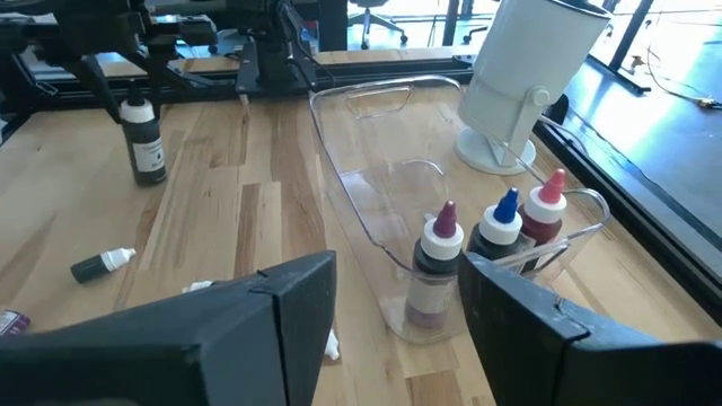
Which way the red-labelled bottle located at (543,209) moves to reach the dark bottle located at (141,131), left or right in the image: left.
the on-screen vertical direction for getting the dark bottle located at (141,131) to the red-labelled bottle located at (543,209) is down
